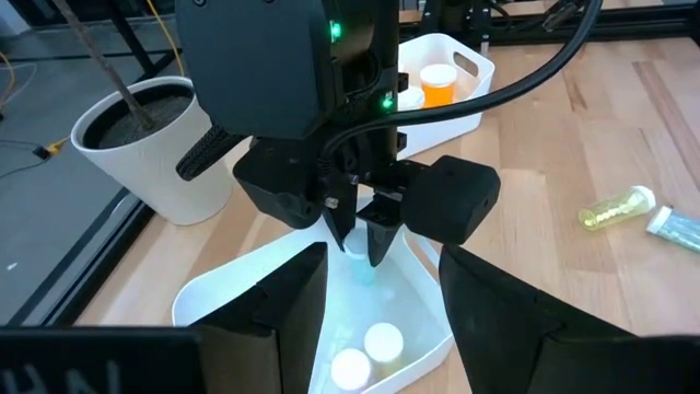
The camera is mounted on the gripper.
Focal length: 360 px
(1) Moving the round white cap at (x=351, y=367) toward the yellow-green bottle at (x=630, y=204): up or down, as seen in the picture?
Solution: Up.
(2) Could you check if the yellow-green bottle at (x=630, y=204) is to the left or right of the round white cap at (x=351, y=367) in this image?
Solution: Right.
